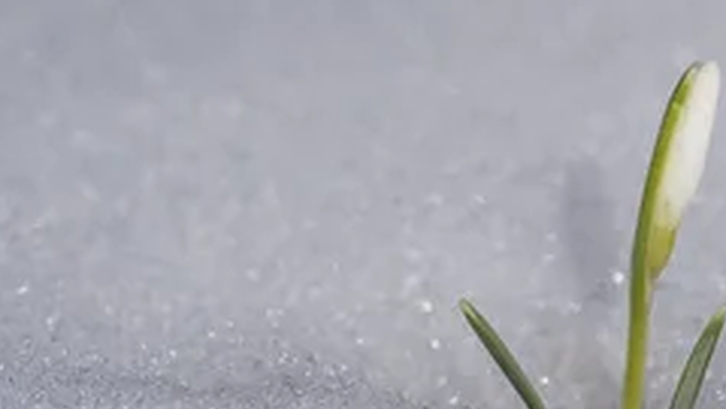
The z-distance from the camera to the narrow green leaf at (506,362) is 27 centimetres.
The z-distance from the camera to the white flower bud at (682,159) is 27 centimetres.
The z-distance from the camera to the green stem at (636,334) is 27 centimetres.
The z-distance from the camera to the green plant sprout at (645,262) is 27 centimetres.
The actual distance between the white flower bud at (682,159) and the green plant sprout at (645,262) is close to 1 centimetre.
